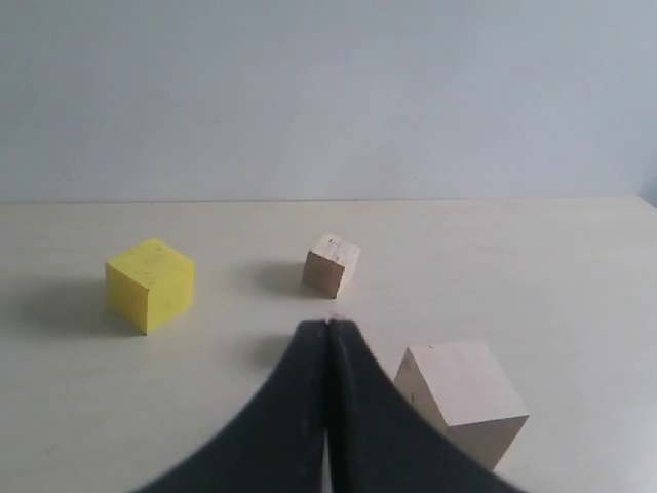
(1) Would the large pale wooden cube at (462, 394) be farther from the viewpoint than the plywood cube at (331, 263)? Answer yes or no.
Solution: No
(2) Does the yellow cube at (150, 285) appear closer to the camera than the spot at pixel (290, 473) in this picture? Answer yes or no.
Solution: No
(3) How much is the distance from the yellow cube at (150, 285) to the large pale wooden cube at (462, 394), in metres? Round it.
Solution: Roughly 0.29 metres in a straight line.
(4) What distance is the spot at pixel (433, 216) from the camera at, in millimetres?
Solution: Somewhere near 810 millimetres.
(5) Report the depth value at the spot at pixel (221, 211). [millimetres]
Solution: The spot at pixel (221, 211) sits about 706 millimetres away.
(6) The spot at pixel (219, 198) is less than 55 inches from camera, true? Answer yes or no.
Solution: Yes
